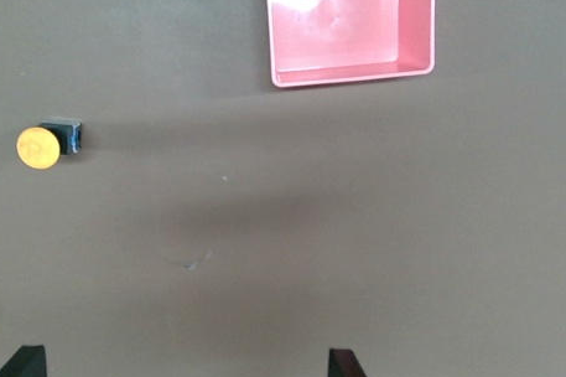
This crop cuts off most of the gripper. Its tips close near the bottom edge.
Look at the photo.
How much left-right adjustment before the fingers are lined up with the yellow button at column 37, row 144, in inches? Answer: Close to 6.1in left.
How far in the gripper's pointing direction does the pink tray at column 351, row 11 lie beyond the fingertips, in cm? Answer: About 33.5cm.
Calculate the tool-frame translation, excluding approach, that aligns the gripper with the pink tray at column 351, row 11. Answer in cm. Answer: Move the gripper 14.1cm right and 19.6cm up.
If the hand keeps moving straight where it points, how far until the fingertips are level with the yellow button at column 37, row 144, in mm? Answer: 281mm.
